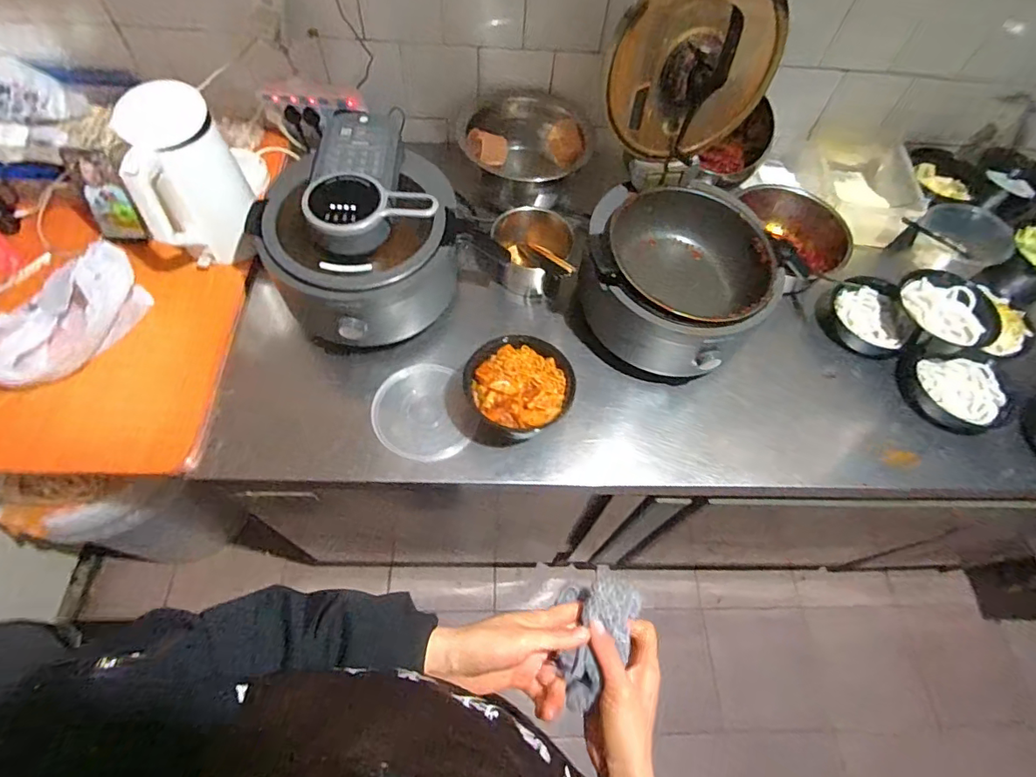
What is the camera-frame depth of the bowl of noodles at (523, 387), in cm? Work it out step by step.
Edges: (462, 387), (576, 387)
Physical size across the view ≈ 18.4 cm
Size in the image = 576 − 462 = 114 px
Focal length ≈ 510 px
Depth = focal length × physical size ÷ size in the image = 510 × 18.4 ÷ 114 = 82.3 cm
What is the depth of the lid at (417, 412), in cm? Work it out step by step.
Edges: (369, 419), (476, 420)
Physical size across the view ≈ 17.8 cm
Size in the image = √((476 − 369)² + (420 − 419)²) = 107 px
Depth = focal length × physical size ÷ size in the image = 510 × 17.8 ÷ 107 = 84.8 cm
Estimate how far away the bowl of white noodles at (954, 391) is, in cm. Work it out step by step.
Edges: (901, 395), (1011, 395)
Physical size across the view ≈ 19.9 cm
Size in the image = 1011 − 901 = 110 px
Depth = focal length × physical size ÷ size in the image = 510 × 19.9 ÷ 110 = 92.3 cm
